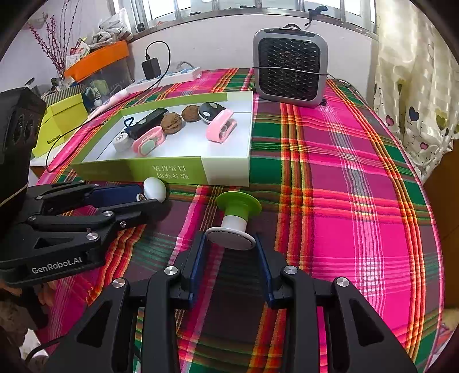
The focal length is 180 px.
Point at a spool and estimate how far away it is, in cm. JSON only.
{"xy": [239, 206], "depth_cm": 12.0}
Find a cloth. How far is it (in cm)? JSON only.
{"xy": [338, 189], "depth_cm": 14.7}
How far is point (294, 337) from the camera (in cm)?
4.1
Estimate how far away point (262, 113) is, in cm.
24.2
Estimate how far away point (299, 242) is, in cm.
12.3
